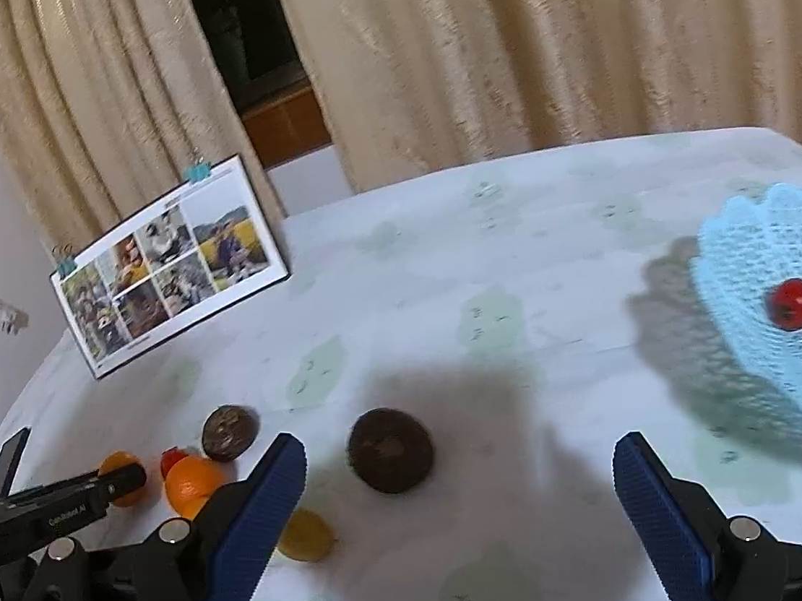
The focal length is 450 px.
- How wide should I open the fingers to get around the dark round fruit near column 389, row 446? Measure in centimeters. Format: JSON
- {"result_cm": 4.3}
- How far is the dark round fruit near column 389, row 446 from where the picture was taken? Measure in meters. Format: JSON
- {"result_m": 0.199}
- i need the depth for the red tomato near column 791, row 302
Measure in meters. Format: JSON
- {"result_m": 0.187}
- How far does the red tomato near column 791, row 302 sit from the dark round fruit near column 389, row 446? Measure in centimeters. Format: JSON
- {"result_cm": 22.0}
